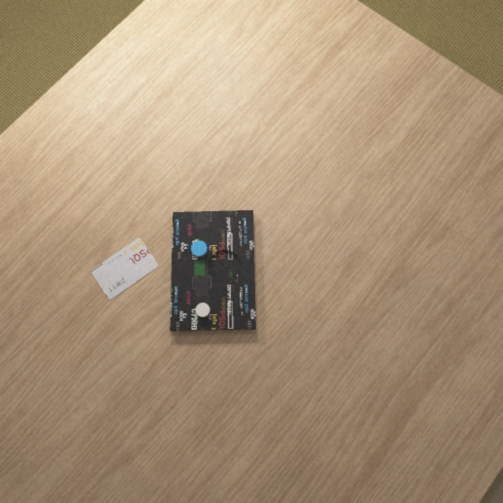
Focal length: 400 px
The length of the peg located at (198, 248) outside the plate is 0.8 cm.
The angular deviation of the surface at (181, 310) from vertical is 90°.
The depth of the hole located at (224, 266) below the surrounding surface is 0.4 cm.
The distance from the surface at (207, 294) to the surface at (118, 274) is 13.7 cm.
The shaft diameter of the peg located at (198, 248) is 2.3 cm.
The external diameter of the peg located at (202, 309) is 1.9 cm.
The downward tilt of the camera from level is 77°.
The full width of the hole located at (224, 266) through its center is 4.9 cm.
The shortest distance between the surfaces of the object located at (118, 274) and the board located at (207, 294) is 2.2 cm.
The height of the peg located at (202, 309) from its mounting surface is 0.8 cm.
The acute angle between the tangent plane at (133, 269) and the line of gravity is 90°.
